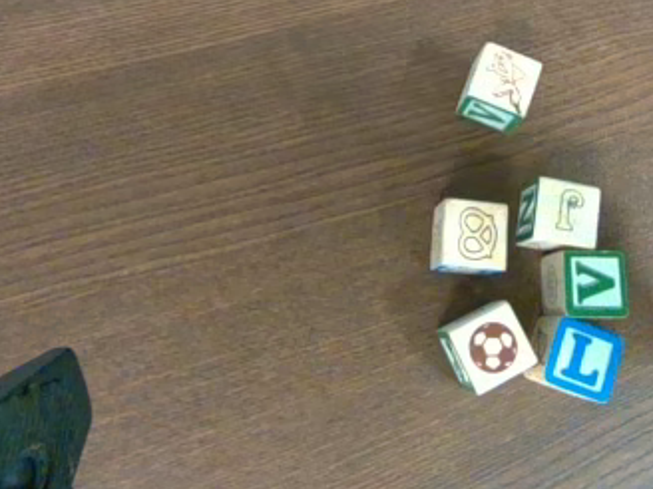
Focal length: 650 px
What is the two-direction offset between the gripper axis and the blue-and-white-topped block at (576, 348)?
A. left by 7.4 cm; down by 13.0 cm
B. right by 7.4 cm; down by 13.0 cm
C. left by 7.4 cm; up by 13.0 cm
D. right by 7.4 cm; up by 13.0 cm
B
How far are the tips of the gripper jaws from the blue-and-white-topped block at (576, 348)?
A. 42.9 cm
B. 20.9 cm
B
